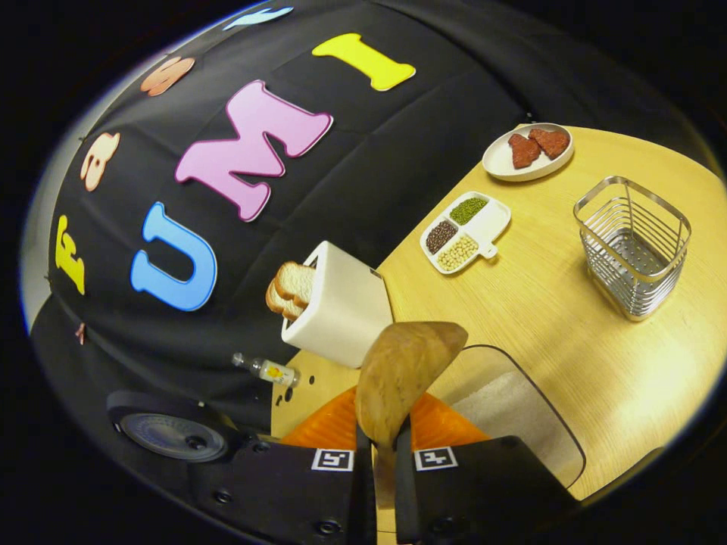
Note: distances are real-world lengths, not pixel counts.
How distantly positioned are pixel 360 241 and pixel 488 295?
1.371 feet

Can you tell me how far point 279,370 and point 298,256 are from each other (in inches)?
13.53

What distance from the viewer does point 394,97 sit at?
0.482 meters

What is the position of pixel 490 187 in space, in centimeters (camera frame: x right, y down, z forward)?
(24.0, -18.9, 39.7)

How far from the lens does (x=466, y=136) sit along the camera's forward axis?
561 millimetres

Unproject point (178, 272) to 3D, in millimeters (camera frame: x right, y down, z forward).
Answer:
(-542, -6, 557)

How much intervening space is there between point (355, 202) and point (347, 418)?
581 millimetres

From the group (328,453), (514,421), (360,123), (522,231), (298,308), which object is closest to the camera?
(328,453)

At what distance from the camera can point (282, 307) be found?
367 mm

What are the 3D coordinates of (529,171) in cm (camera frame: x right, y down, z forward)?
(25.6, -18.4, 28.4)

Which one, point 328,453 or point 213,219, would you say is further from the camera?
point 213,219

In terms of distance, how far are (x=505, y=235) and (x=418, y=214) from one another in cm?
35.7

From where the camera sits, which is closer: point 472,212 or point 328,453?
point 328,453

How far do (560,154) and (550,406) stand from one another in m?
0.409

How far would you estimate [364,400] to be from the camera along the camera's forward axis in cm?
8.5

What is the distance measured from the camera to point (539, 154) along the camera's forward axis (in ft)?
0.989

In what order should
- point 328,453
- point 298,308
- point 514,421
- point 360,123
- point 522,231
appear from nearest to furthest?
1. point 328,453
2. point 514,421
3. point 522,231
4. point 298,308
5. point 360,123

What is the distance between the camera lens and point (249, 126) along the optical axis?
45.3 cm

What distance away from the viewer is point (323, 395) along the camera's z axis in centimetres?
45.0

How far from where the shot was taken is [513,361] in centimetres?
20.4

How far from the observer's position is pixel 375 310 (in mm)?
389

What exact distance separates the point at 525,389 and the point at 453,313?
0.167 metres
